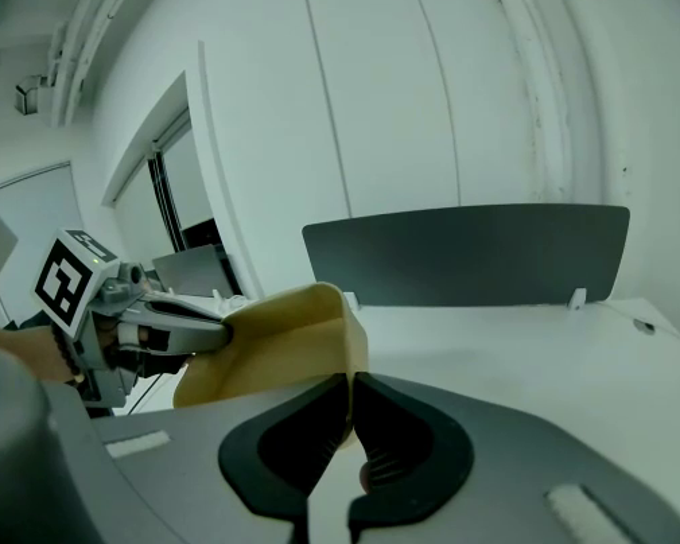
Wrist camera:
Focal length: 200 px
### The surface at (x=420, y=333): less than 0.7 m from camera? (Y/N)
Y

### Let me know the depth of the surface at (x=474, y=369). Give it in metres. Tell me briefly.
Close to 0.299 m.

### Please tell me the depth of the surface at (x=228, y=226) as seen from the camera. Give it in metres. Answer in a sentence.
I'd estimate 0.743 m.

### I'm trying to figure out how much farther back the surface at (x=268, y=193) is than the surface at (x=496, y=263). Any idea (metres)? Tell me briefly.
by 0.277 m

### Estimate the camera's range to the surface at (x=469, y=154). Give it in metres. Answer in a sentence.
That's 0.402 m.

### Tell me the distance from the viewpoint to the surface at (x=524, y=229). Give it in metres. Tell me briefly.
Close to 0.315 m.

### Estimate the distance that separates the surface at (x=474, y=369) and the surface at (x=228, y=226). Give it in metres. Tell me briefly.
approx 0.887 m

